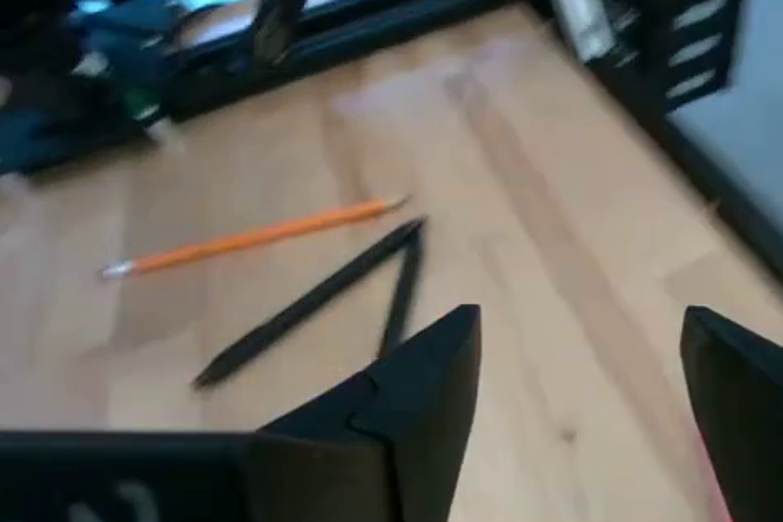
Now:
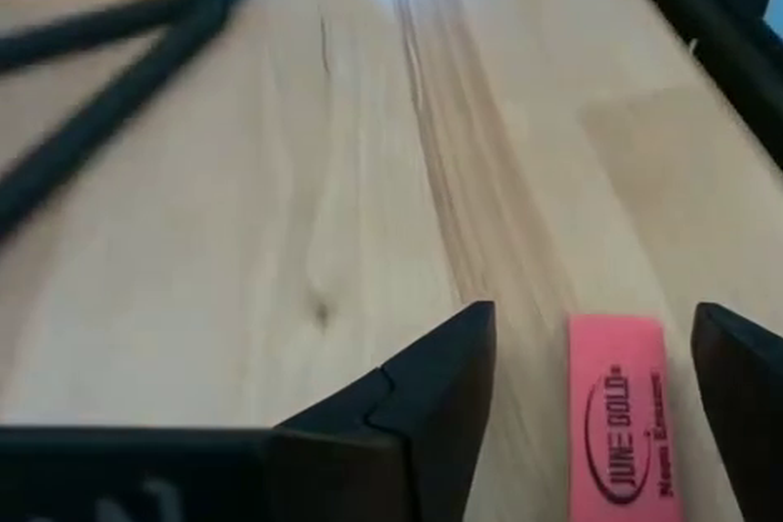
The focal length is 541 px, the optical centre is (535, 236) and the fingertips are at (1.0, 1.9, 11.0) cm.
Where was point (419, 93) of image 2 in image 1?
[563, 288]
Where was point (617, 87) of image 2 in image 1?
[676, 254]
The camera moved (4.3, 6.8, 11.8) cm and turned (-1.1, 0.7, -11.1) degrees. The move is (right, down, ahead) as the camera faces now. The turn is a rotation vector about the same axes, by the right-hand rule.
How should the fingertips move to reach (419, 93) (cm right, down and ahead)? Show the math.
Same point in image 1: (563, 288)
Lens distortion: small
With the camera's turn undone = (563, 288) rotated by (1.1, -0.7, 11.1) degrees = (547, 281)
Parallax in y = 281 − 93 = 188 px
Pixels from centre = 281 − 236 = 45 px
Depth = (focal length × move down − pixels from centre × move ahead) ÷ parallax = (541 × 6.8 − 45 × 11.8) ÷ 188 = (3678.8 − 531) ÷ 188 = 3147.8 ÷ 188 = 16.7 cm
Right of the camera = (x − centre x) × depth ÷ focal length = (419 − 535) × 16.7 ÷ 541 = -3.6 cm
Down from the camera = (y − centre y) × depth ÷ focal length = (93 − 236) × 16.7 ÷ 541 = -4.4 cm
Offset = (right, down, depth) − fingertips = (-3.6, -4.4, 16.7) − (1.0, 1.9, 11.0) = (-4.6, -6.3, 5.7) cm
Between the fingers? no
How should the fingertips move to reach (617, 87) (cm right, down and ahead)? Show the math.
Same point in image 1: (676, 254)
Lens distortion: small
With the camera's turn undone = (676, 254) rotated by (1.1, -0.7, 11.1) degrees = (664, 270)
Parallax in y = 270 − 87 = 183 px
Pixels from centre = 270 − 236 = 34 px
Depth = (focal length × move down − pixels from centre × move ahead) ÷ parallax = (541 × 6.8 − 34 × 11.8) ÷ 183 = (3678.8 − 401.2) ÷ 183 = 3277.6 ÷ 183 = 17.9 cm
Right of the camera = (x − centre x) × depth ÷ focal length = (617 − 535) × 17.9 ÷ 541 = 2.7 cm
Down from the camera = (y − centre y) × depth ÷ focal length = (87 − 236) × 17.9 ÷ 541 = -4.9 cm
Offset = (right, down, depth) − fingertips = (2.7, -4.9, 17.9) − (1.0, 1.9, 11.0) = (1.7, -6.8, 6.9) cm
Between the fingers? no
